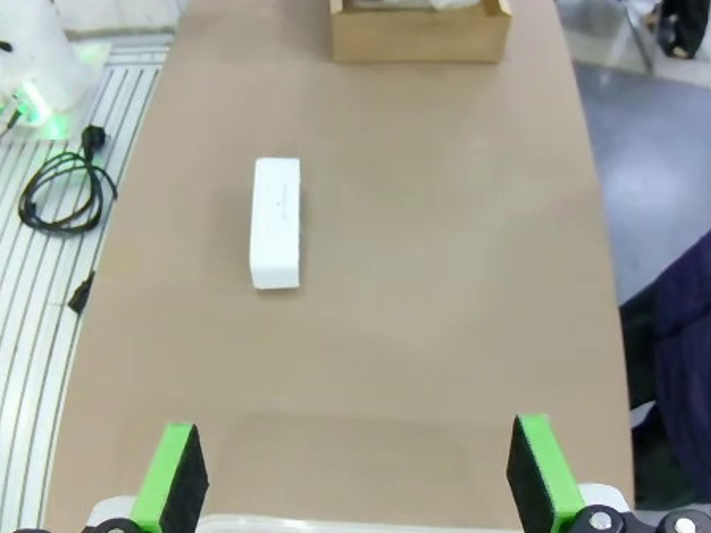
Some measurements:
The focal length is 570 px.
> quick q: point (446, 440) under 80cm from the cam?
yes
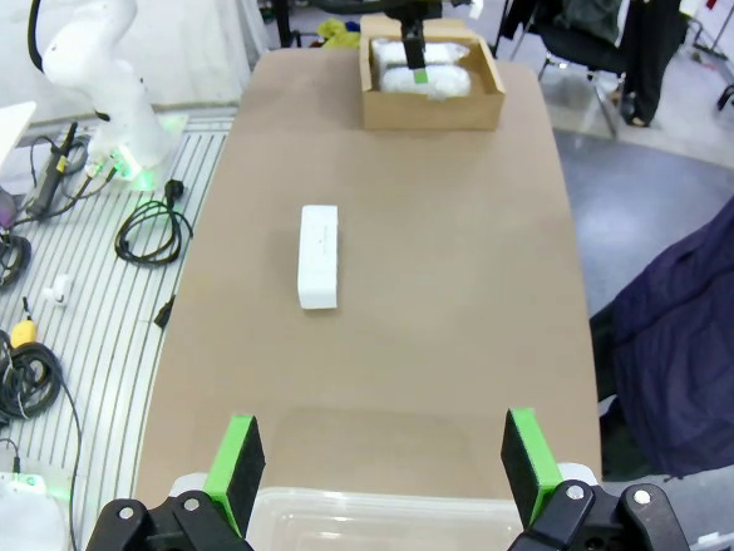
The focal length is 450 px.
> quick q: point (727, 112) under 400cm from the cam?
yes
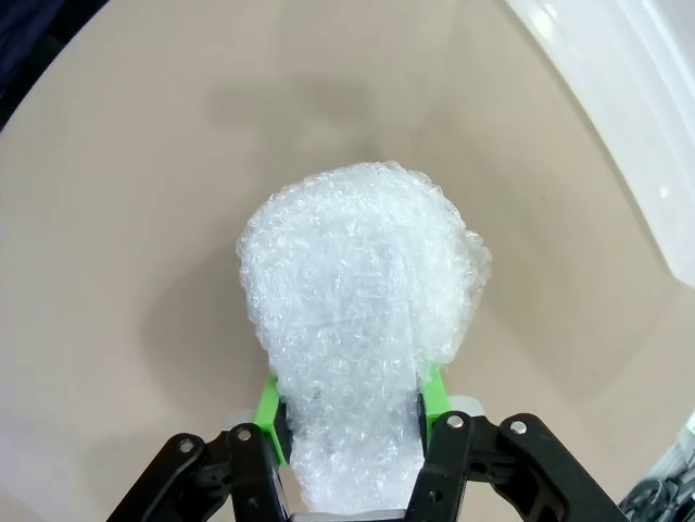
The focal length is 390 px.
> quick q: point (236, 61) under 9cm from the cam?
no
